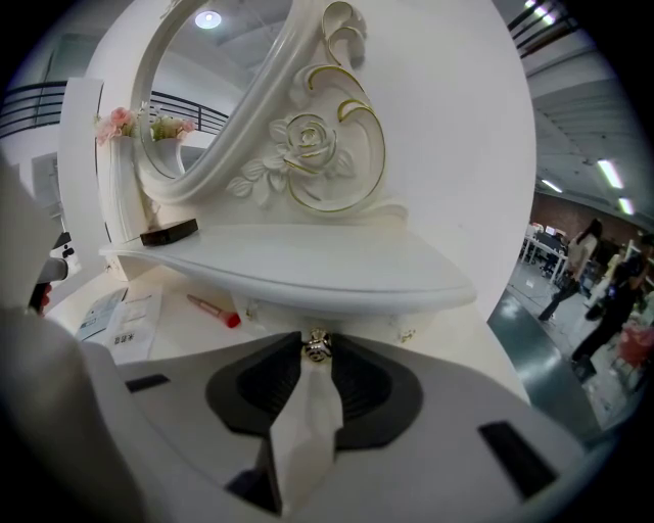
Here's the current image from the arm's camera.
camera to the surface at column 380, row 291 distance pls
7.1 cm

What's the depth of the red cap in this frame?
15.3 cm

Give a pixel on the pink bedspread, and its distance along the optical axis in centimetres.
no pink bedspread visible

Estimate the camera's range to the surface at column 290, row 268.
9.1 cm

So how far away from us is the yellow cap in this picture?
not in the image

